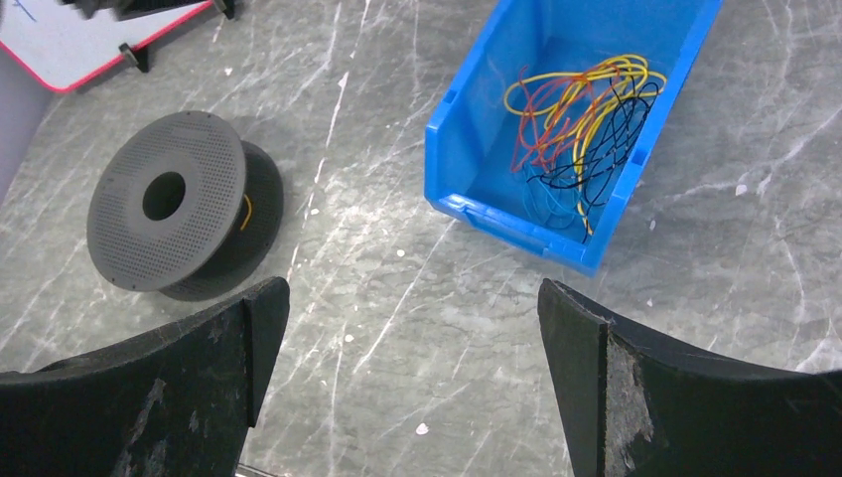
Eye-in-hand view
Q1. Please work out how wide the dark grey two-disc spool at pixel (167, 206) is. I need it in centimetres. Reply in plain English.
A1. The span of the dark grey two-disc spool at pixel (167, 206) from edge to edge is 20.3cm.

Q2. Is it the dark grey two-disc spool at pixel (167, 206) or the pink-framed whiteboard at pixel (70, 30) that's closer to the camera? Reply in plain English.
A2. Looking at the dark grey two-disc spool at pixel (167, 206) and the pink-framed whiteboard at pixel (70, 30), the camera sits closer to the dark grey two-disc spool.

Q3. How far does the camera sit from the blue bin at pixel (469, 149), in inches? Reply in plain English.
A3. In camera coordinates, the blue bin at pixel (469, 149) has a depth of 15.1in.

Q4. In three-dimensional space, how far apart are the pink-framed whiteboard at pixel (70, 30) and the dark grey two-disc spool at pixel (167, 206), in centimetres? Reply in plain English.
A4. The actual distance between the pink-framed whiteboard at pixel (70, 30) and the dark grey two-disc spool at pixel (167, 206) is close to 33.1cm.

